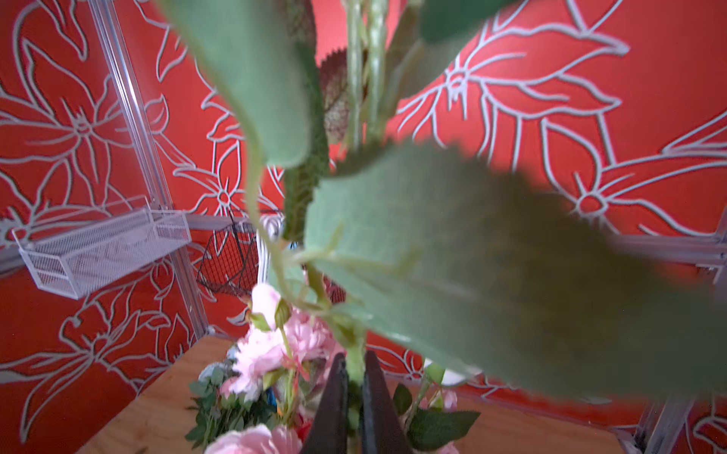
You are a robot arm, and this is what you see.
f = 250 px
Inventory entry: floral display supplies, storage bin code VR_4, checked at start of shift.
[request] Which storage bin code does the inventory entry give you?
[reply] VR_4
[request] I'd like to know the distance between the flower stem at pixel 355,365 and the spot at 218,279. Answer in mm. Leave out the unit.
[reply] 867
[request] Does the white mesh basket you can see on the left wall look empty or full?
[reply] It looks empty.
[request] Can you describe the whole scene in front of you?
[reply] A leafy green stem is right in front of me, with its big leaves covering much of the view. Behind it, pink flowers and greenery rest on a wooden surface. The red walls have pale raised floral outlines, and a white mesh basket and a dark wire basket hang at the left.
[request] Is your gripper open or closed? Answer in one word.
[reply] Closed
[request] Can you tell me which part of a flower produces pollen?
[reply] The anther
